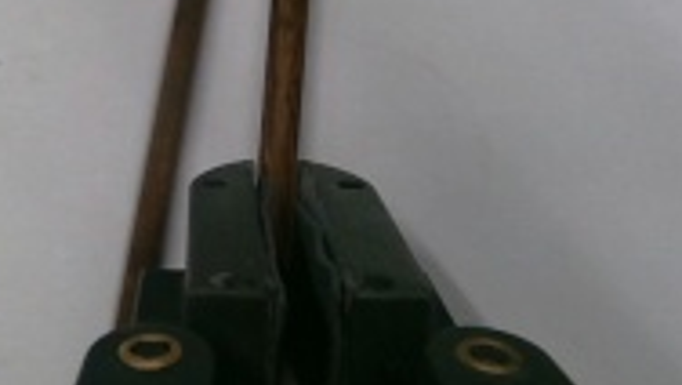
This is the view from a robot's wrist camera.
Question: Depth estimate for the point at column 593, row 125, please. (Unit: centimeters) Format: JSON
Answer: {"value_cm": 12.6}

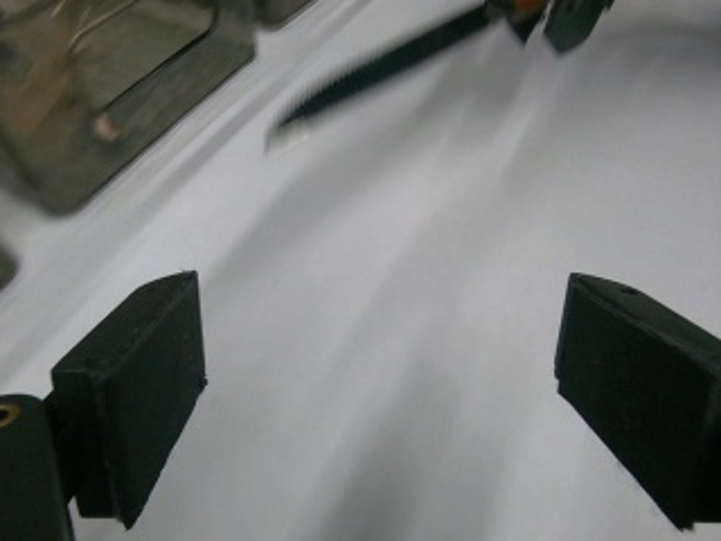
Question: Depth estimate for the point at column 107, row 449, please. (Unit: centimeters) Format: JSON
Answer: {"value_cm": 6.5}

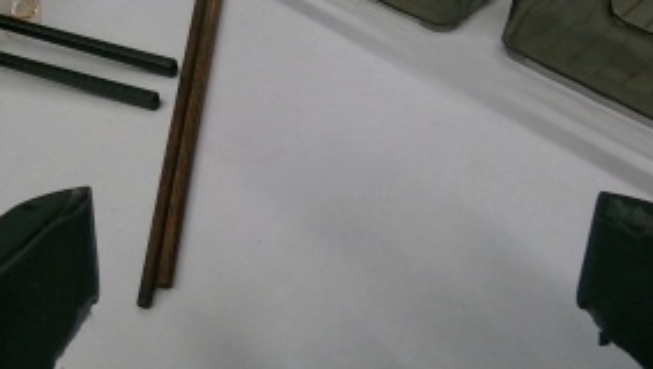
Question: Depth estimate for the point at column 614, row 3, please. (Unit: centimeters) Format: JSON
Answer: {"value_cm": 17.9}

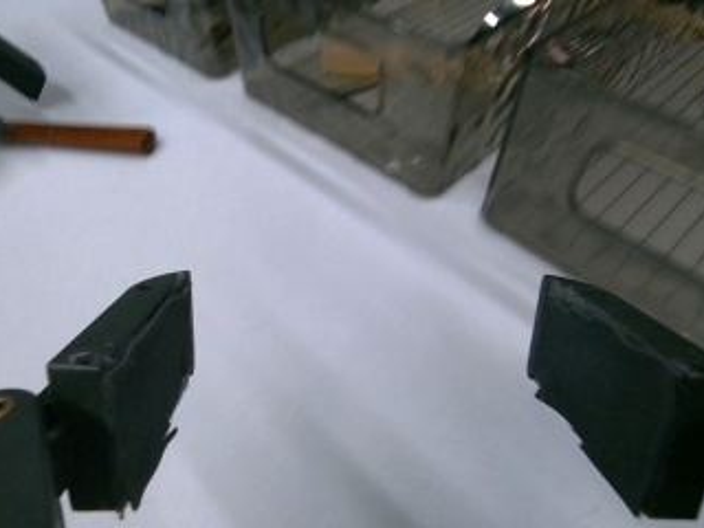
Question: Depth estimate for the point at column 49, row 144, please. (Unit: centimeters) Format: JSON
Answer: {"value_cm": 26.5}

